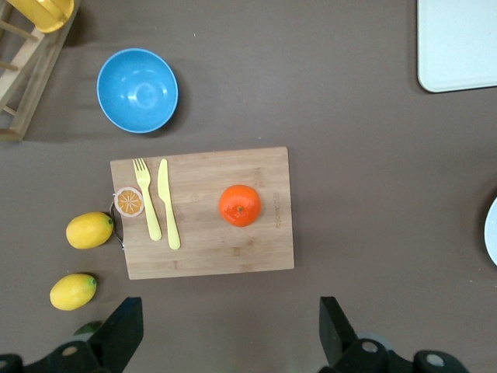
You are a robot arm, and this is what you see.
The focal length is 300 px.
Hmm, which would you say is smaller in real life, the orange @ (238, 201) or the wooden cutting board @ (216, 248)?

orange

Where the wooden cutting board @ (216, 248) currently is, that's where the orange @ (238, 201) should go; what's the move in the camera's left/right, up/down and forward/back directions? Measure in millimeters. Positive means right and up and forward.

(-47, -93, +72)

